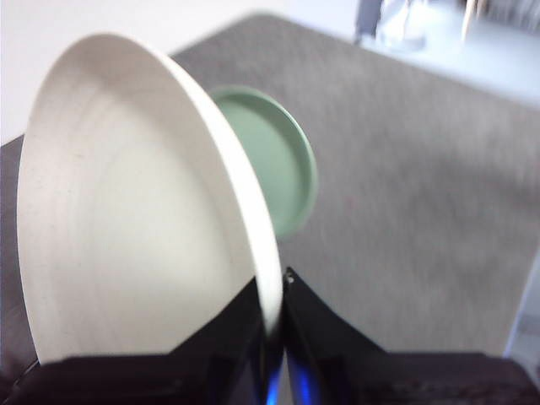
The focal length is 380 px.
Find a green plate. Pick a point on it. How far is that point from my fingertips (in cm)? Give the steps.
Where the fingertips would meet: at (275, 280), depth ~ 13.3 cm
Green plate: at (274, 143), depth ~ 46.5 cm
Ahead = object depth - fingertip depth = 46.5 - 13.3 = 33.2 cm
Right of the fingertips ~ -0.2 cm
Down from the fingertips ~ -10.0 cm
Straight-line distance = sqrt(ahead**2 + right**2 + down**2) = sqrt(33.2**2 + (-0.2)**2 + (-10.0)**2) = 34.7 cm
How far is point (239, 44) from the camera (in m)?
0.890
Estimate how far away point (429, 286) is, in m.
0.483
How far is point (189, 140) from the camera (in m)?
0.171
